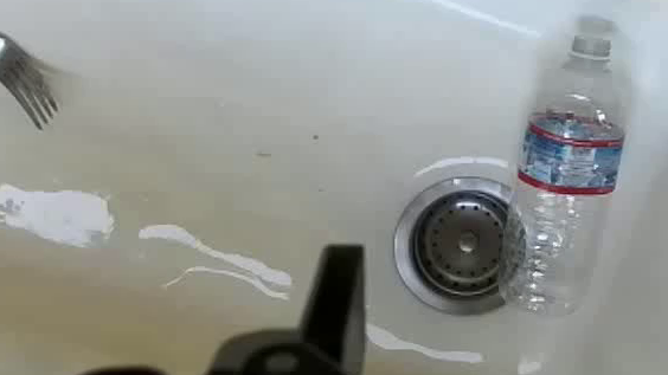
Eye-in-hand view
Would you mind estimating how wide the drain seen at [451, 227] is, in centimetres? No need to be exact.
8 centimetres

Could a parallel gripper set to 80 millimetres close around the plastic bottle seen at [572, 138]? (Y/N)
Y

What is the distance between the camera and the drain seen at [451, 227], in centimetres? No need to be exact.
65 centimetres

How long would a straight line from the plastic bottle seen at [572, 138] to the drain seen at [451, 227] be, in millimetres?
127 millimetres

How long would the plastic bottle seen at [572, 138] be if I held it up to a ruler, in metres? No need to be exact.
0.21 metres

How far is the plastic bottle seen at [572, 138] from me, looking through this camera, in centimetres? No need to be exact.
57 centimetres

